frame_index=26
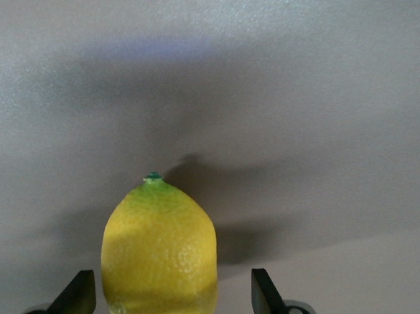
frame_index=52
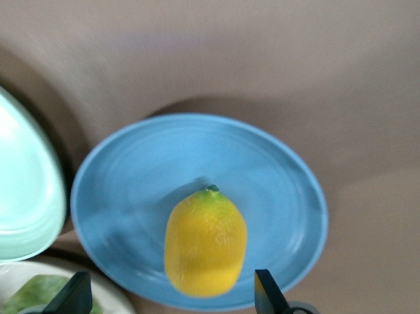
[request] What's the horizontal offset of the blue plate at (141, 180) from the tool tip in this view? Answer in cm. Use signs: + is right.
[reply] -3.2
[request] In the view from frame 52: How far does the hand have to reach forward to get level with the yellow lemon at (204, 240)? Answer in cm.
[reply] 2.6
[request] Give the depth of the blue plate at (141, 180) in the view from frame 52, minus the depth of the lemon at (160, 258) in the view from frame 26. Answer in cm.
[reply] 10.9
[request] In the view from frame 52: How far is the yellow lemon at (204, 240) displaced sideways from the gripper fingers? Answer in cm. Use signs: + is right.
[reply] +2.0
